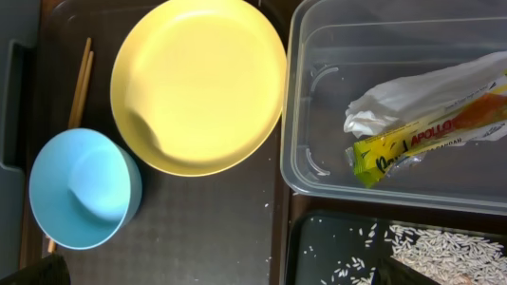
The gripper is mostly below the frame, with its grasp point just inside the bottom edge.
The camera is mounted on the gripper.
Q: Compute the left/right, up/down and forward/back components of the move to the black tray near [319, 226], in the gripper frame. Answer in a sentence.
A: Using the gripper's own axes, the move from the fingertips to the black tray near [319, 226] is 0.096 m right, 0.098 m down and 0.171 m forward.
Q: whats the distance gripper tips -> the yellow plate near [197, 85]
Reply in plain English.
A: Straight-line range from the fingertips to the yellow plate near [197, 85]: 0.262 m.
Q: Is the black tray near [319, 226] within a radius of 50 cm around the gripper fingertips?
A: Yes.
